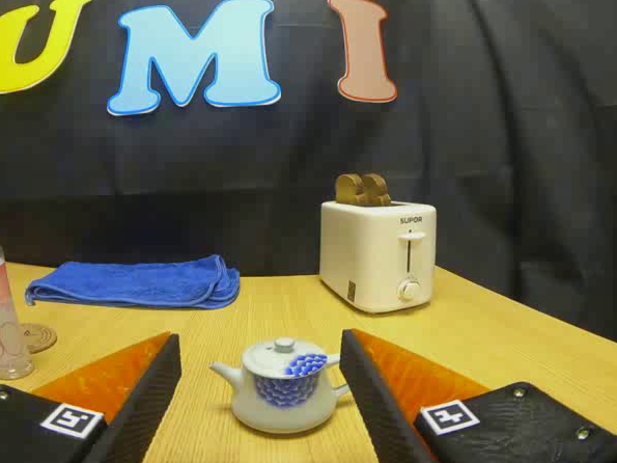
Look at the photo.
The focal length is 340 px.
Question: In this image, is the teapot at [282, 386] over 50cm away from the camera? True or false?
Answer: False

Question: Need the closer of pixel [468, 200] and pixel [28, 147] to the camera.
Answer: Pixel [28, 147]

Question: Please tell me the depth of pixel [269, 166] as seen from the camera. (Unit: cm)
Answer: ~61.6cm

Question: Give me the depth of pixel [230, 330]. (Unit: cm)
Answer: ~40.5cm

